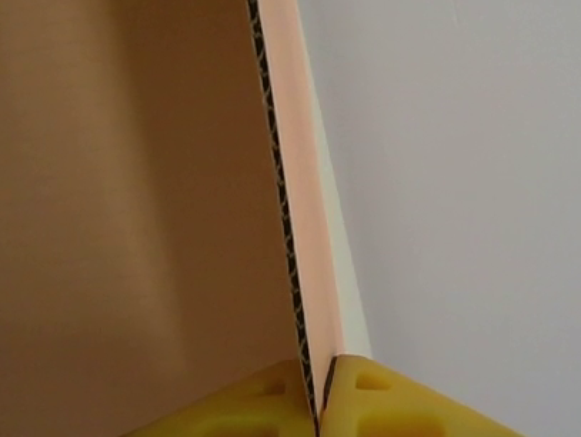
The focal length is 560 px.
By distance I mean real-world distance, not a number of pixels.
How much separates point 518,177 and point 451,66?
108mm

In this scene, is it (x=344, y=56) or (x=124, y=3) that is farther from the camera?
(x=344, y=56)

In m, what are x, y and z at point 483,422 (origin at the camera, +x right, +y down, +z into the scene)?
(0.024, 0.025, 0.070)

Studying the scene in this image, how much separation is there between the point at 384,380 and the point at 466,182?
0.413 metres

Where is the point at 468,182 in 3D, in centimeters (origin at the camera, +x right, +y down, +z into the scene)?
(15.2, -3.1, 46.8)

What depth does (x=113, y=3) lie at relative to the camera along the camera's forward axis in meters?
0.132

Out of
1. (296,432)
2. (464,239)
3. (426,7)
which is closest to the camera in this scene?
(296,432)

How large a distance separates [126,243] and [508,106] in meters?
0.380

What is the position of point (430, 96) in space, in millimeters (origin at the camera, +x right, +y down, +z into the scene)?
(116, -101, 451)

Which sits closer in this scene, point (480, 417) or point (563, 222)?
point (480, 417)

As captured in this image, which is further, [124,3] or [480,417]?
[124,3]

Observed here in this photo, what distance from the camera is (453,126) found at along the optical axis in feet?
1.492

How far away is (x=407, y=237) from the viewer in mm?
505

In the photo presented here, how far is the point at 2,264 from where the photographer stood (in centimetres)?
14.0

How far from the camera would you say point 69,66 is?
5.27 inches

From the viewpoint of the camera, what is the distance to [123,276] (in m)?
0.137

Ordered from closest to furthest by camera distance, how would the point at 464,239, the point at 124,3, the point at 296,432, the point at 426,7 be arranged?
1. the point at 296,432
2. the point at 124,3
3. the point at 426,7
4. the point at 464,239

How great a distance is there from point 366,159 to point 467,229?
10.7 centimetres

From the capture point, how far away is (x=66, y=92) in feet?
0.441

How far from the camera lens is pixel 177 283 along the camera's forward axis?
13.7 centimetres

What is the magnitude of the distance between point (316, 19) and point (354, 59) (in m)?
0.046

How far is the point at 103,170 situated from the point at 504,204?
0.399 metres

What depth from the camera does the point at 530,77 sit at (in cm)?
42.2
